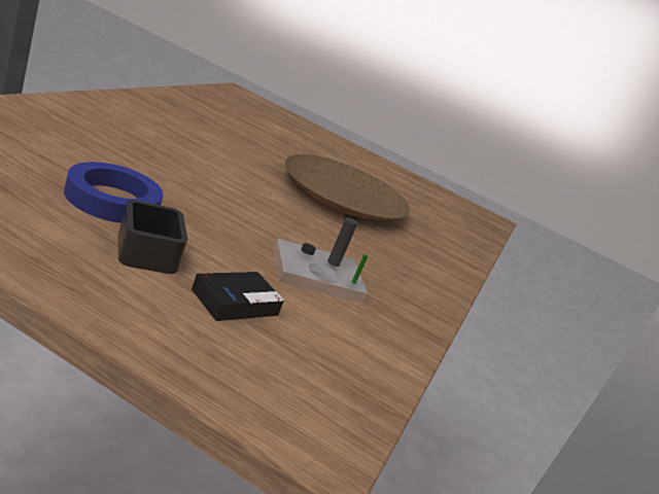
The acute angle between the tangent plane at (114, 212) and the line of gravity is 0°.
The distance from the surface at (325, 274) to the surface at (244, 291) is 17.0 cm.
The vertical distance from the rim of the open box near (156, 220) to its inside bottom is 3.3 cm.
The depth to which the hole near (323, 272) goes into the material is 1.2 cm.
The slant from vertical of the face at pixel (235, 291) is 90°.
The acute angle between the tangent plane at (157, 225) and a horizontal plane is 90°.
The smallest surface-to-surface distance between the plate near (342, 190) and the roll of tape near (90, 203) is 26.3 cm.
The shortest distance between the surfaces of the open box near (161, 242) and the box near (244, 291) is 3.1 cm.
